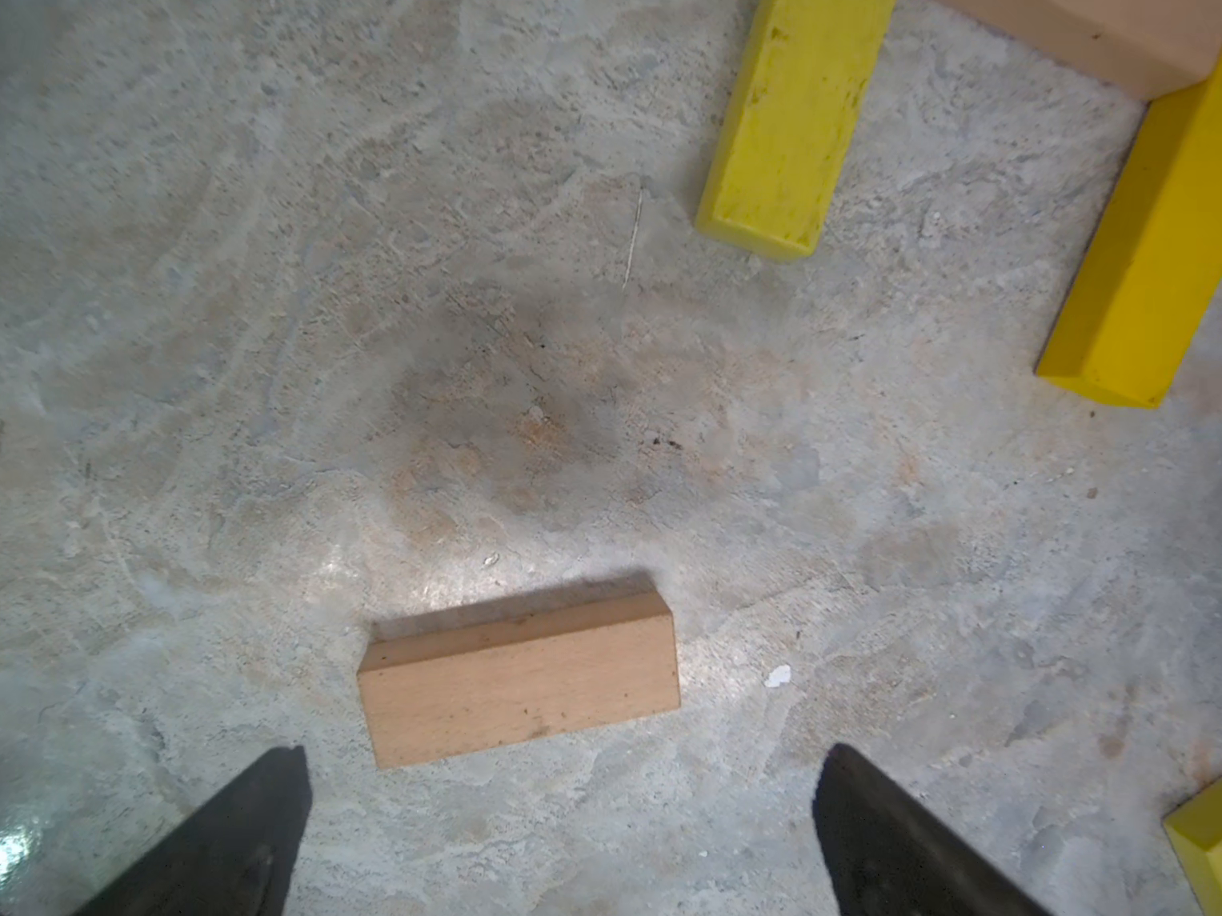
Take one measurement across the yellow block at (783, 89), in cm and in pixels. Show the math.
Physical size ≈ 3.0 cm
Opposite edges: (738, 75), (858, 113)
Size in the image = √((858 − 738)² + (113 − 75)²) = 126 px
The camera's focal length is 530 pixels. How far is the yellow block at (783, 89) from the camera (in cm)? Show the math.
Distance = focal length × physical size / size in the image = 530 × 3.0 / 126 = 12.6 cm
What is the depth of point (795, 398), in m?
0.152
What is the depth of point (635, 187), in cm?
13.7
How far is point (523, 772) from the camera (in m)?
0.167
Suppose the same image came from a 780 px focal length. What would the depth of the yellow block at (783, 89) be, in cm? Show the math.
Distance = focal length × physical size / size in the image = 780 × 3.0 / 126 = 18.6 cm
